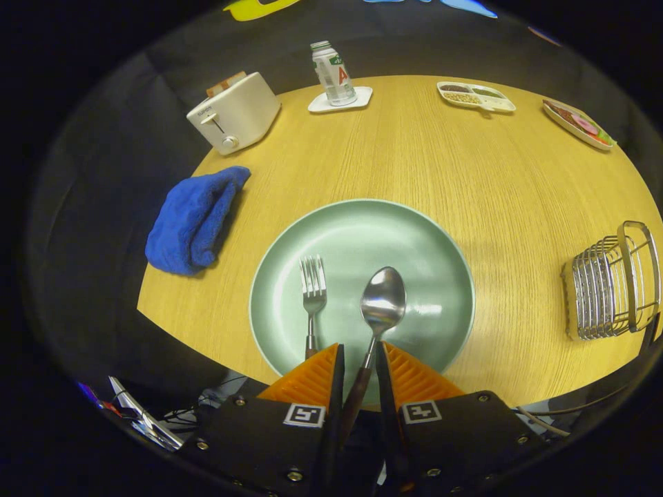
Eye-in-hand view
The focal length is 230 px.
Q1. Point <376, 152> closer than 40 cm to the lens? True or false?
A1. true

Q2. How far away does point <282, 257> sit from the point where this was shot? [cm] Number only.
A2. 22.9

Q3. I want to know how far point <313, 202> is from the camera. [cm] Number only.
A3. 27.9

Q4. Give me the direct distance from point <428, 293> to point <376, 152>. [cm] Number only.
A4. 23.6

